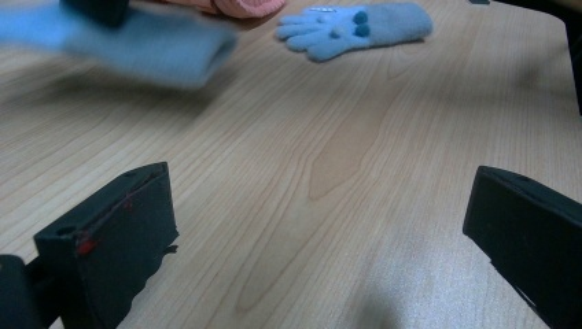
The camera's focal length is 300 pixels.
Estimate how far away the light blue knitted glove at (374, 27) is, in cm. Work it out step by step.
Actual size ≈ 13.2 cm
Edge pixels: (279, 37), (431, 22)
Size in pixels = √((431 − 279)² + (37 − 22)²) = 153 px
Distance from the camera = focal length × actual size / size in pixels = 300 × 13.2 / 153 = 25.9 cm
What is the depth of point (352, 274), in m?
0.121
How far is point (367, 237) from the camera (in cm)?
13.2
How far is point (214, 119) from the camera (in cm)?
17.8
